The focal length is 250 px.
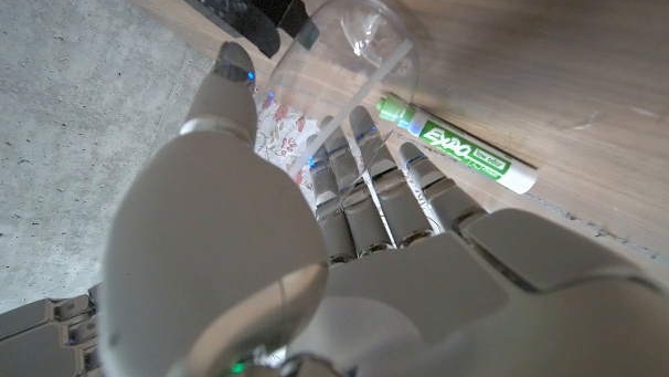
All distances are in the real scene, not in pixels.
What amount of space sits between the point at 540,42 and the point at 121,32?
799 mm

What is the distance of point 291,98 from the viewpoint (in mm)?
113

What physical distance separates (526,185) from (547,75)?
10.3cm

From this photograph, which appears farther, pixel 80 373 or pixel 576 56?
pixel 80 373

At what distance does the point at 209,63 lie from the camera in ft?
2.439

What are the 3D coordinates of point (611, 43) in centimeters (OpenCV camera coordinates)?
(7.7, -3.7, 7.1)

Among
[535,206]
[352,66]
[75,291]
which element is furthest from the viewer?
[75,291]

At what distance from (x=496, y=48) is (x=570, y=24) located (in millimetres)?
25

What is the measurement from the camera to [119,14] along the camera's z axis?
556 mm

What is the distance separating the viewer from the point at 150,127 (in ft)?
2.312

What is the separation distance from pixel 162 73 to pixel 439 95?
0.774 metres

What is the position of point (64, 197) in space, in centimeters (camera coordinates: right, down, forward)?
(-70.7, 2.2, 63.0)

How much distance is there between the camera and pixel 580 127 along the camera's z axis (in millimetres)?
111

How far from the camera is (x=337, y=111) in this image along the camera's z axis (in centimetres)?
11.2

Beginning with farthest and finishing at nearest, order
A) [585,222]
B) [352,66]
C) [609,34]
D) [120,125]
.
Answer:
[120,125] → [585,222] → [352,66] → [609,34]

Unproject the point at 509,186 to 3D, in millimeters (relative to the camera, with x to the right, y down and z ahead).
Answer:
(127, -1, 180)

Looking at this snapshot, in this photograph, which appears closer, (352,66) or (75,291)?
(352,66)

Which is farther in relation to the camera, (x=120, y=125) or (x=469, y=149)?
(x=120, y=125)

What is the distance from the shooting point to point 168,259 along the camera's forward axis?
1.70 inches

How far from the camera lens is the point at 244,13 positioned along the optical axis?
0.354 feet

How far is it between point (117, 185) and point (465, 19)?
3.026ft

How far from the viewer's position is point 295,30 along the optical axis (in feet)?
0.420

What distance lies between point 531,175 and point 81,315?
0.326 metres
